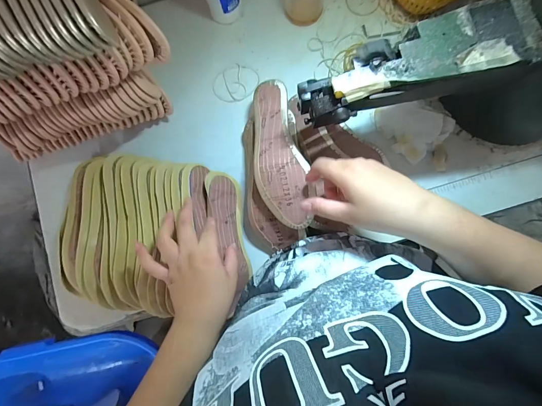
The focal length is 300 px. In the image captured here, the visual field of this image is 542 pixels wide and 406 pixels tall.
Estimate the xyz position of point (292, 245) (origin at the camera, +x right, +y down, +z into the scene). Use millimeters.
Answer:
(32, 63, 449)

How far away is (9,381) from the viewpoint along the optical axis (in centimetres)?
64.4

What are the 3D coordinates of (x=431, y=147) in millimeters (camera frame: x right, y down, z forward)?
(259, -90, 480)

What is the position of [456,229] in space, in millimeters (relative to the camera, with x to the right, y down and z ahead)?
(177, 25, 286)

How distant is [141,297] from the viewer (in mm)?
431

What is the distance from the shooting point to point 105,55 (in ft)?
1.121

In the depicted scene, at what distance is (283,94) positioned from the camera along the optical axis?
44.7cm

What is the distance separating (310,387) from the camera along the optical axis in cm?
18.8

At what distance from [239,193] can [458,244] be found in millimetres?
319

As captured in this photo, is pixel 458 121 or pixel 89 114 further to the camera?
pixel 458 121

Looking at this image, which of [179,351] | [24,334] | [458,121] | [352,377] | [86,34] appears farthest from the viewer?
[24,334]

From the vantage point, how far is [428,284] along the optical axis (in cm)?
22.0

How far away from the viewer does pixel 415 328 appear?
19.5cm

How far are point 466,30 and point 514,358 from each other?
1.014ft

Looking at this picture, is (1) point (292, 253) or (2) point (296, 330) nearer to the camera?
(2) point (296, 330)

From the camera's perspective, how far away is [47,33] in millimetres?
281

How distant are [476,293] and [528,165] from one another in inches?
15.47

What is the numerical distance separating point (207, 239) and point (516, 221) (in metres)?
1.316

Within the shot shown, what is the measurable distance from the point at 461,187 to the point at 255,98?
0.356 meters

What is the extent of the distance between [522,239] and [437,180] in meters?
0.187

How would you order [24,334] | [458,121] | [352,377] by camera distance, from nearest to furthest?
[352,377]
[458,121]
[24,334]

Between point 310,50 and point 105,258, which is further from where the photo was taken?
point 310,50

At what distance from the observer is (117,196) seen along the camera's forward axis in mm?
449
